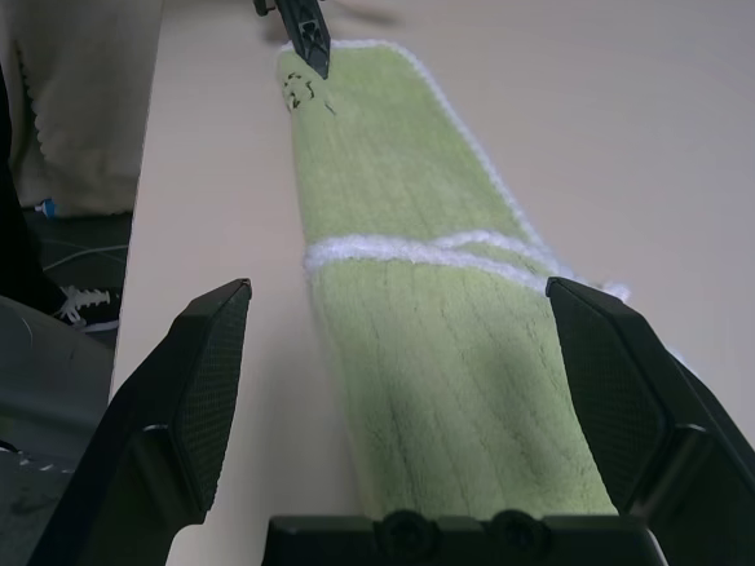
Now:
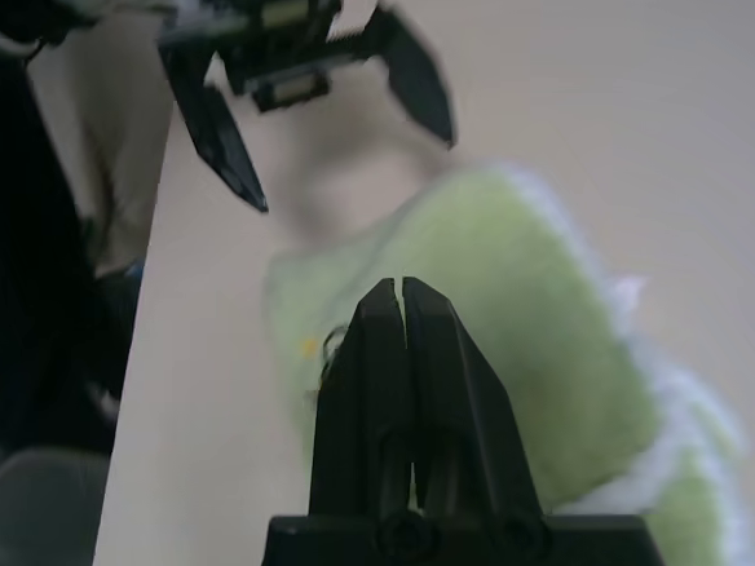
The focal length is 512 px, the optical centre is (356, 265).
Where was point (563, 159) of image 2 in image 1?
[502, 98]
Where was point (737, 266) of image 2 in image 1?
[614, 179]
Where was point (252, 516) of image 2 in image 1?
[255, 289]
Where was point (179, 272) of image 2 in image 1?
[183, 130]
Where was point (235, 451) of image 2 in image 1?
[240, 250]
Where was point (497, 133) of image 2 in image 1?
[454, 73]
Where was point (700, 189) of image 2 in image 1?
[596, 131]
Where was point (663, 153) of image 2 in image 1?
[575, 105]
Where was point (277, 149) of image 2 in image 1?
[268, 56]
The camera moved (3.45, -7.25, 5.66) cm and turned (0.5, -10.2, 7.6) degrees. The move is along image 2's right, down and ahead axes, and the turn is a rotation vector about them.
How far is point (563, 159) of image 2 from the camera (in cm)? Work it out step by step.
Match in image 1: (502, 98)
Lens distortion: small
With the camera's turn undone = (502, 98) rotated by (-0.5, 10.2, -7.6) degrees = (581, 67)
Parallax in y = 67 − 159 = -92 px
Pixels from centre = 67 − 265 = -198 px
Depth = (focal length × move down − pixels from centre × move ahead) ÷ parallax = (512 × (-7.25) − (-198) × 5.66) ÷ (-92) = (-3712 − (-1120.68)) ÷ (-92) = -2591.32 ÷ (-92) = 28.2 cm
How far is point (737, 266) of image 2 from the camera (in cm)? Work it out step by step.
Match in image 1: (614, 179)
Lens distortion: small
With the camera's turn undone = (614, 179) rotated by (-0.5, 10.2, -7.6) degrees = (724, 130)
Parallax in y = 130 − 266 = -136 px
Pixels from centre = 130 − 265 = -135 px
Depth = (focal length × move down − pixels from centre × move ahead) ÷ parallax = (512 × (-7.25) − (-135) × 5.66) ÷ (-136) = (-3712 − (-764.1)) ÷ (-136) = -2947.9 ÷ (-136) = 21.7 cm
